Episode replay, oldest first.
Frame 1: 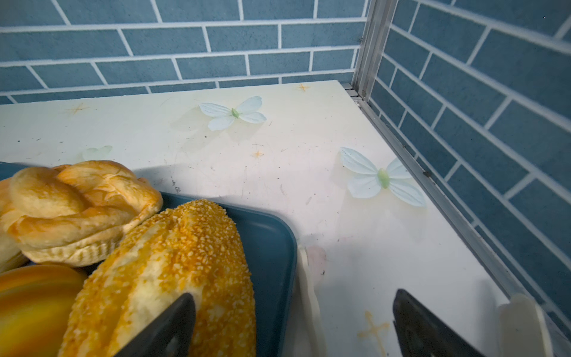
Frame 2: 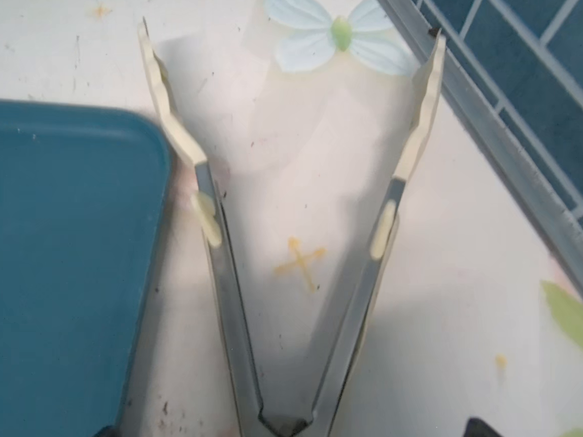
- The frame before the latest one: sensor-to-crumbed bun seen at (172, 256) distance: 0.110 metres
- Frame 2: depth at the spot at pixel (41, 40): 0.219 metres
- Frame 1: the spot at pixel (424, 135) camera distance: 0.315 metres
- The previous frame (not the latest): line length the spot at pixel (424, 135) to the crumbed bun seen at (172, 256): 0.360 metres
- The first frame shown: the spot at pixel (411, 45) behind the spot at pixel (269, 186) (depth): 0.089 metres
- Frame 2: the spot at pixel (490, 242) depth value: 0.174 metres
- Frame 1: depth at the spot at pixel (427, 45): 0.291 metres
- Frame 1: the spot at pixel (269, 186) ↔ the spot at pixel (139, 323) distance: 0.157 metres
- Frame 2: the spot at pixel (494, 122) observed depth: 0.269 metres
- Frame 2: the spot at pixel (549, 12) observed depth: 0.220 metres
